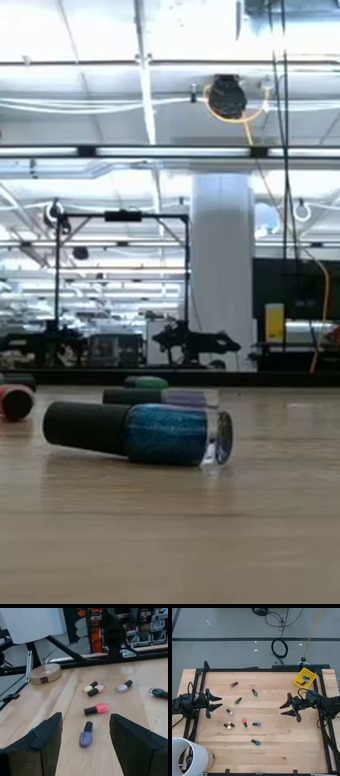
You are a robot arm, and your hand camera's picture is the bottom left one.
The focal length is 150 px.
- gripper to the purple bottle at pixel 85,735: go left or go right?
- Right.
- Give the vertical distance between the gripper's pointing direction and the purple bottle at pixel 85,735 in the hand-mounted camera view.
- 12.7 cm down.
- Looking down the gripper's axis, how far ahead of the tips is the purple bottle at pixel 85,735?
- 15.4 cm.
